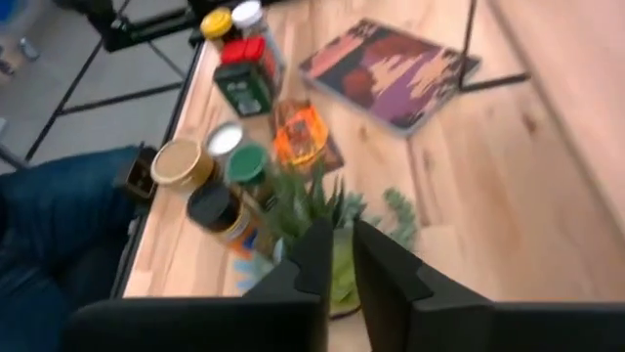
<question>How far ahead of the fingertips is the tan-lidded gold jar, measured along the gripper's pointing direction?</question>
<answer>21.0cm.</answer>
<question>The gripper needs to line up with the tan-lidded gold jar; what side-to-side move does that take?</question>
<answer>Left by 14.2cm.</answer>
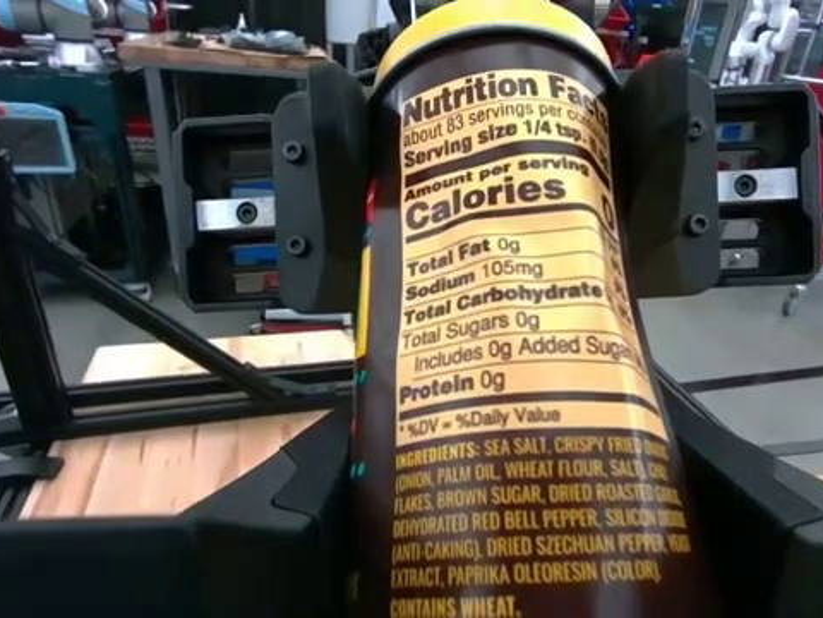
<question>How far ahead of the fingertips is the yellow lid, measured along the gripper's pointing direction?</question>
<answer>1.2cm.</answer>
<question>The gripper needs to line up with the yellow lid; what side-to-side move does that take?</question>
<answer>Left by 1.7cm.</answer>
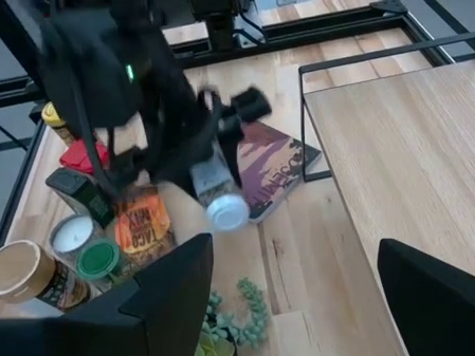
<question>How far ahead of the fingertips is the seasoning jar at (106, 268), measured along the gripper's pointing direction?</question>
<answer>18.0cm.</answer>
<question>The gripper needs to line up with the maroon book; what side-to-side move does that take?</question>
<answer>Left by 0.5cm.</answer>
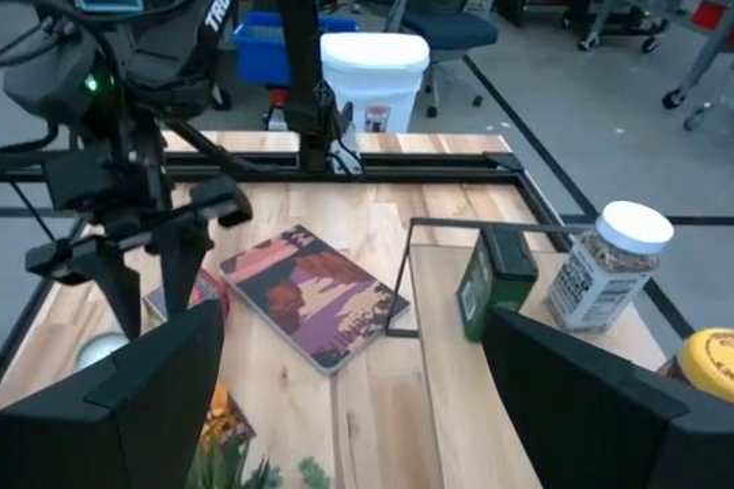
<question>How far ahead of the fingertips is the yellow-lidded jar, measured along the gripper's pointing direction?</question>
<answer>8.9cm.</answer>
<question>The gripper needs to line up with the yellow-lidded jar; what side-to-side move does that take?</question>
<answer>Right by 18.9cm.</answer>
